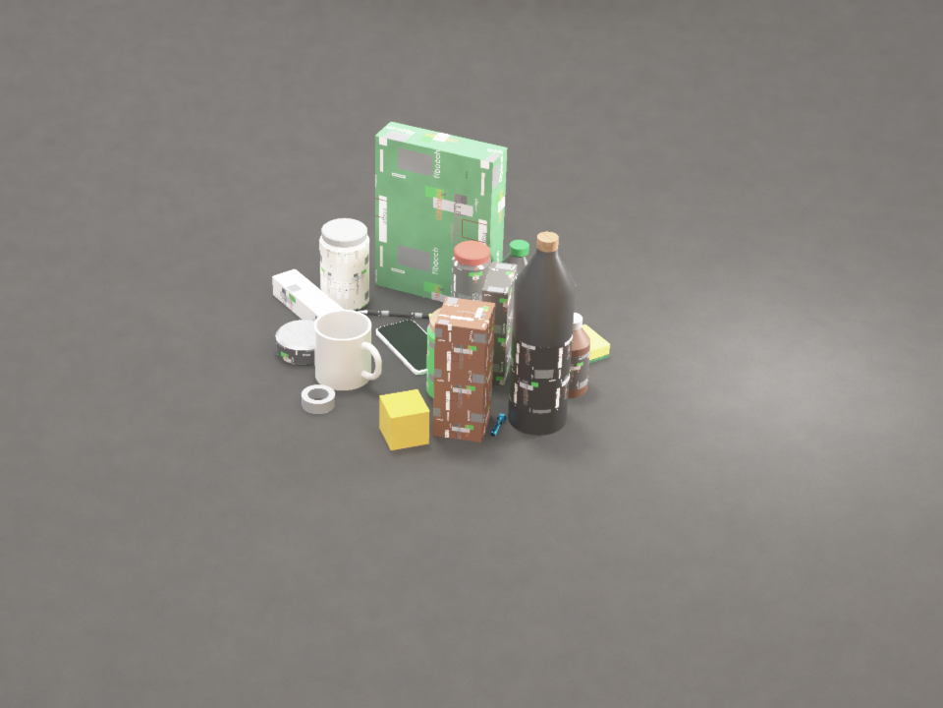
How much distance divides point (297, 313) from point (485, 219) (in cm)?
34.5

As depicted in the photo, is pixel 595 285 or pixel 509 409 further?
pixel 595 285

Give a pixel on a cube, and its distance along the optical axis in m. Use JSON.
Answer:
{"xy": [404, 420], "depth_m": 2.554}

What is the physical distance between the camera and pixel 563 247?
3.08m

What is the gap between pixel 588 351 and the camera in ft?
8.77

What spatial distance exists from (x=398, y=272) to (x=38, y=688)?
1030 mm

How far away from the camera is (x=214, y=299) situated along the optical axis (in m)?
2.91

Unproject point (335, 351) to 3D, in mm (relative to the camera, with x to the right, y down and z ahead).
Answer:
(-204, -4, 2662)

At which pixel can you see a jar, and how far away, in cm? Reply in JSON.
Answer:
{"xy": [345, 263], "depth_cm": 282.8}

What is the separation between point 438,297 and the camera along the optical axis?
2920 mm

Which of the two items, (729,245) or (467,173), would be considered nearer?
(467,173)

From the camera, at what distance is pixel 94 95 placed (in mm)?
3538

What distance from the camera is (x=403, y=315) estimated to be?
287.4cm

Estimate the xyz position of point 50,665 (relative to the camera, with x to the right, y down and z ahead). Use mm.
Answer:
(-519, 383, 2185)

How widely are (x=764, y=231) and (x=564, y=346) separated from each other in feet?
2.46

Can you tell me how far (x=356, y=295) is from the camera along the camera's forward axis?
2.87 m

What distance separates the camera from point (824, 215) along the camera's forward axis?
3207mm

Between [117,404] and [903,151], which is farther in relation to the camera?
[903,151]

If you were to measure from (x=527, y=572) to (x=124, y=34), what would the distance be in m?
1.92
